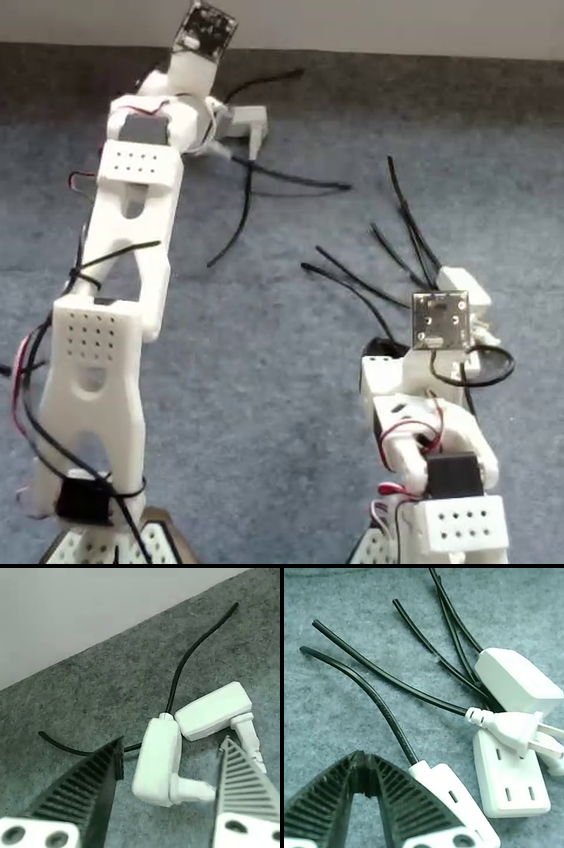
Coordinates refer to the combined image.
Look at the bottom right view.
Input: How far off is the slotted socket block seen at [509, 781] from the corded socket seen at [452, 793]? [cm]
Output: about 3.2 centimetres
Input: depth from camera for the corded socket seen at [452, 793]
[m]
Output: about 0.144 metres
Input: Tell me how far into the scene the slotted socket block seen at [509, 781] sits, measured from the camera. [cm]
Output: about 14.4 centimetres
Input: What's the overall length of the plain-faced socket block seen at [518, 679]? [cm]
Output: about 6.0 centimetres
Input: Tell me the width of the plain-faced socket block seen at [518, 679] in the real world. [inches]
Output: about 1.3 inches
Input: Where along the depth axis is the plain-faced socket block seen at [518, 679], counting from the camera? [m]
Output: about 0.155 metres
